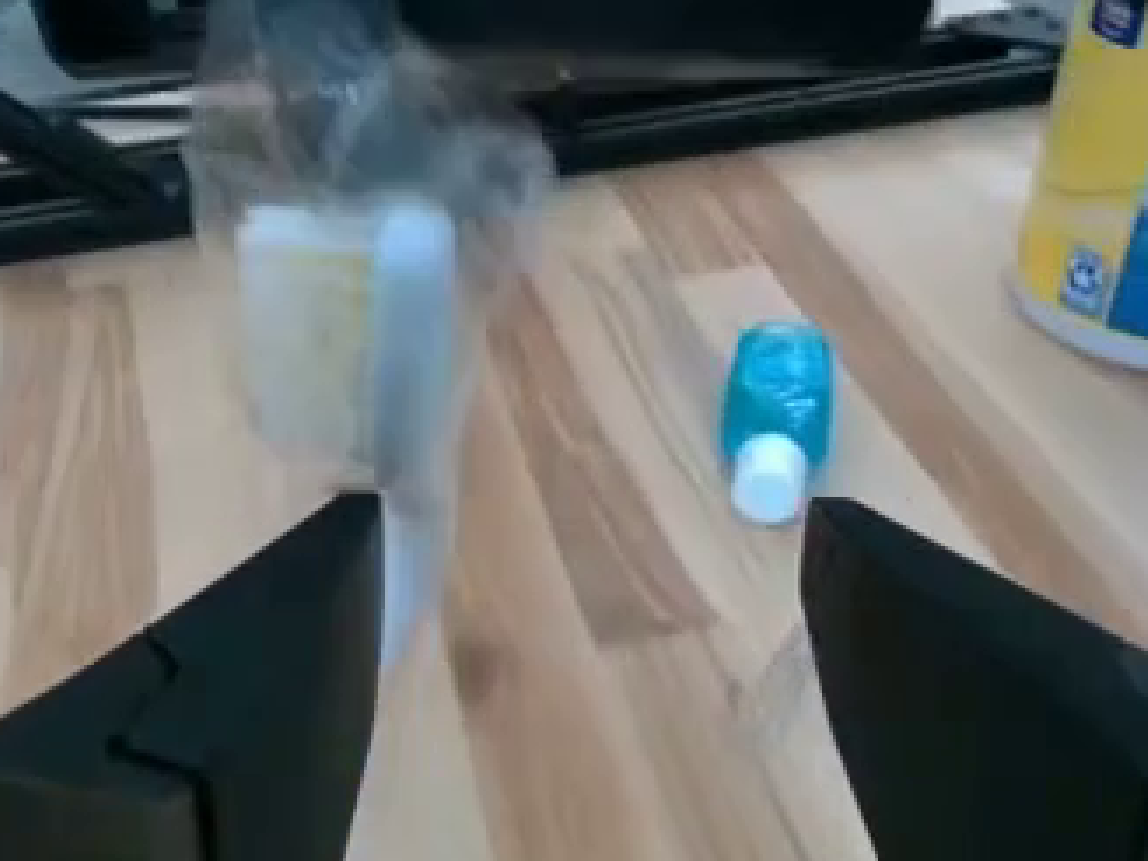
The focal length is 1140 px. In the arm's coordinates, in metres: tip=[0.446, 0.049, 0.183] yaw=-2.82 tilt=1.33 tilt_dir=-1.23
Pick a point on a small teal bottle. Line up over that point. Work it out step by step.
Small teal bottle: at (778, 414)
Spot straight below the gripper: below the picture
Error right in the picture ≈ 0.076 m
Error up in the picture ≈ 0.233 m
Picture right, in the arm's axes = (cos(yaw), sin(yaw)) = (cos(-2.82), sin(-2.82)) = (-0.949, -0.316)
Picture up, in the arm's axes = (-sin(yaw), cos(yaw)) = (0.316, -0.949)
Move = error right · picture right + error up · picture up = 0.076 · (-0.949, -0.316) + 0.233 · (0.316, -0.949) = (0.002, -0.245) m
New position = tip + move = (0.446, 0.049) + (0.002, -0.245) = (0.448, -0.196) m
Length of the move = √(0.002² + (-0.245)²) = 0.245 m
Lined up to begin with (within 0.02 m)? 0.245 ≥ 0.02, so no
